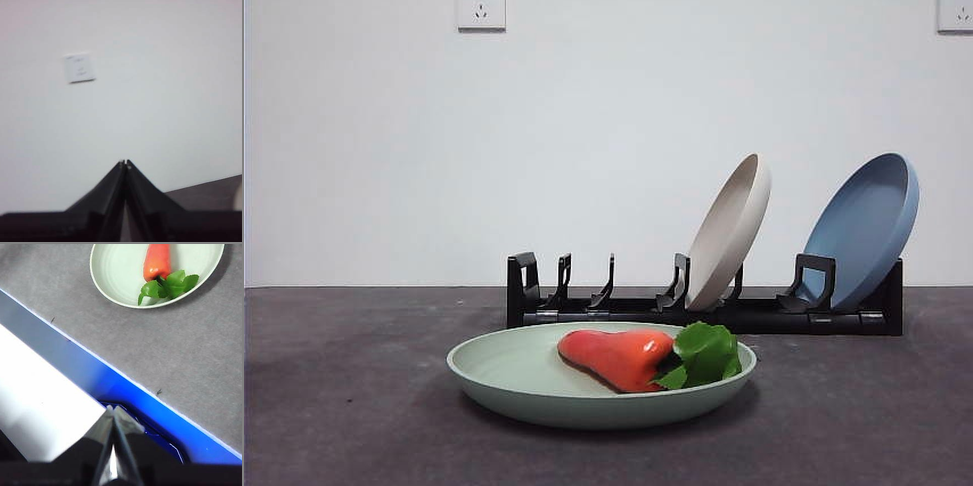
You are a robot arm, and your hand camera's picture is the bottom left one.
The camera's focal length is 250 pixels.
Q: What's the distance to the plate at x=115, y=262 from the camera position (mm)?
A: 404 mm
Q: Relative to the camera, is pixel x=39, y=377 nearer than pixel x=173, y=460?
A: no
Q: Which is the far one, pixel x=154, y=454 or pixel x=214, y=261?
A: pixel x=214, y=261
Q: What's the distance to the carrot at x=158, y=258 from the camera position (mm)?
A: 338 mm
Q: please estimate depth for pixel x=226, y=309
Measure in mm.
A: 332 mm
